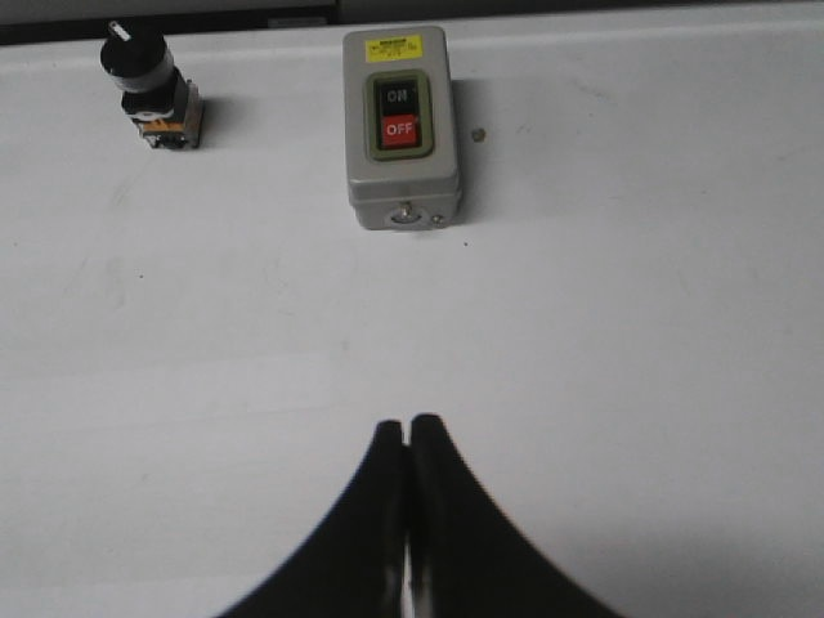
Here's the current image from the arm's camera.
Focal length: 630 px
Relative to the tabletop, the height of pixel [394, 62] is 5 cm.
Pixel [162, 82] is 5 cm above the tabletop.
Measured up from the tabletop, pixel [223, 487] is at 0 cm.
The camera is 32 cm above the tabletop.
